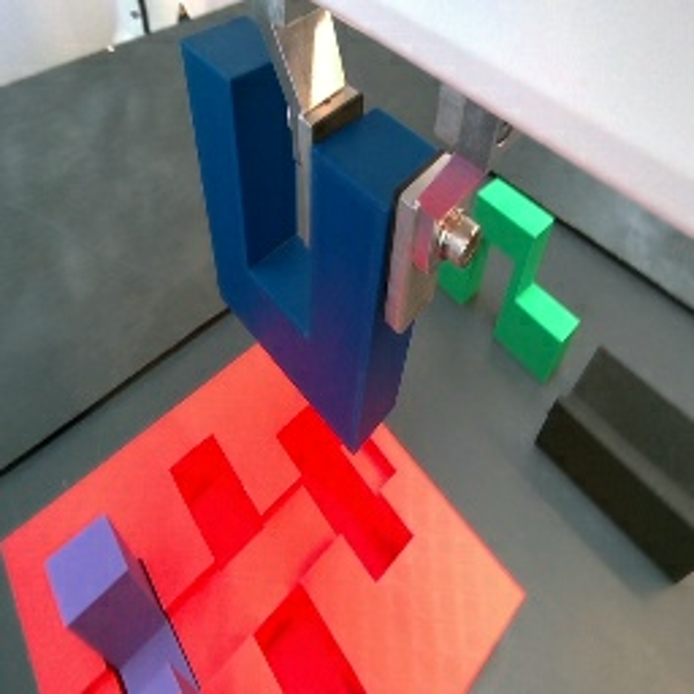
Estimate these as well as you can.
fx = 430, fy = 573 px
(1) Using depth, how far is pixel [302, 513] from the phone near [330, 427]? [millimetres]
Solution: Phone not found
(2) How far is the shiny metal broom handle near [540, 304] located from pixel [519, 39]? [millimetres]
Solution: No shiny metal broom handle in this image
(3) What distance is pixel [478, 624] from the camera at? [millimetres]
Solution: About 244 millimeters
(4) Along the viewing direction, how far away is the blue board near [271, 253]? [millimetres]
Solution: No blue board visible
